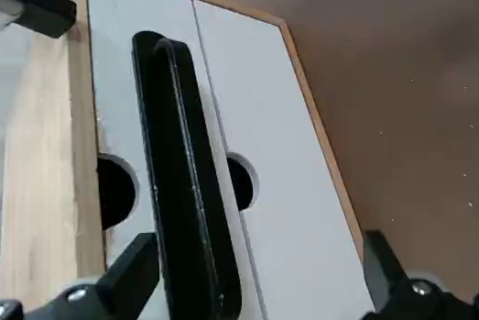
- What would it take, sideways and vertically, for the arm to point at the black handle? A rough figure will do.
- The offset is 2 inches to the left and 0 inches up.
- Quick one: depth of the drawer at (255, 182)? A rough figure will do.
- It's about 10 inches away.
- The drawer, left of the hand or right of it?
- That's left.
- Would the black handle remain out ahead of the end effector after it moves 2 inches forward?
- no
